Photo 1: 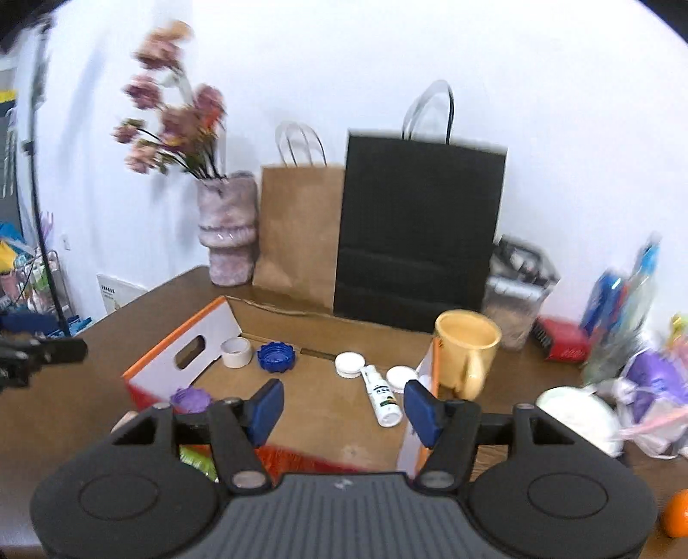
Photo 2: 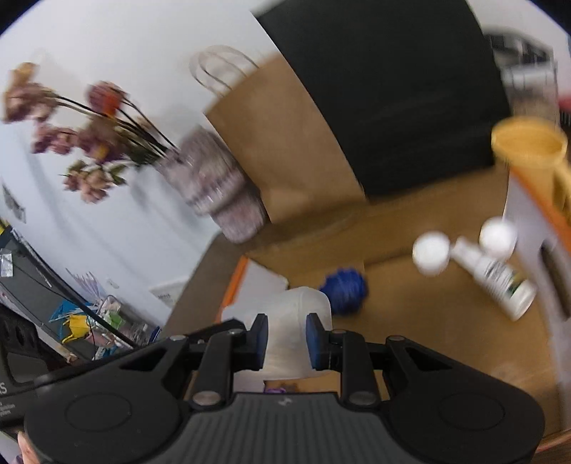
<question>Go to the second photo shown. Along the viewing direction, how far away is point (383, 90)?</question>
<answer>About 264 mm.</answer>
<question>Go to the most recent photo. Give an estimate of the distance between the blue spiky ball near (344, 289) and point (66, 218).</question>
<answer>About 1371 mm.</answer>
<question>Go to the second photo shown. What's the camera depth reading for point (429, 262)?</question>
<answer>About 236 mm.</answer>
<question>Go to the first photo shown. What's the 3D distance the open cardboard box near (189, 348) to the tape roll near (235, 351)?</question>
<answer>About 70 mm.</answer>
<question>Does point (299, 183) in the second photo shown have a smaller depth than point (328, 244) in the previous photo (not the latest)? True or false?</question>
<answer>True.</answer>
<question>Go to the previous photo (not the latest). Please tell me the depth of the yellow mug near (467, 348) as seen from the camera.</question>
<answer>About 388 mm.</answer>
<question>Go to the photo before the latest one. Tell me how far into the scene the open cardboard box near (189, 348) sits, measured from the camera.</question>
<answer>About 424 mm.</answer>
